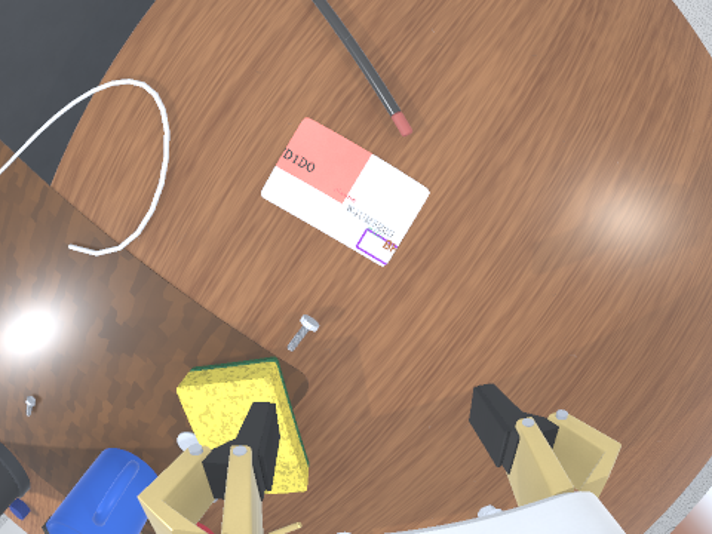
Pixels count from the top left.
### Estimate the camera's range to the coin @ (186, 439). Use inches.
9.0in.

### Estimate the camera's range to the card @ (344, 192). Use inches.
7.9in.

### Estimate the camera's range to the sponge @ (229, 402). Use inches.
7.6in.

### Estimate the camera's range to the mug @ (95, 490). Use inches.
7.1in.

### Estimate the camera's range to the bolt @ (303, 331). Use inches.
8.3in.

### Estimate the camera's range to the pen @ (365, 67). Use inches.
7.1in.

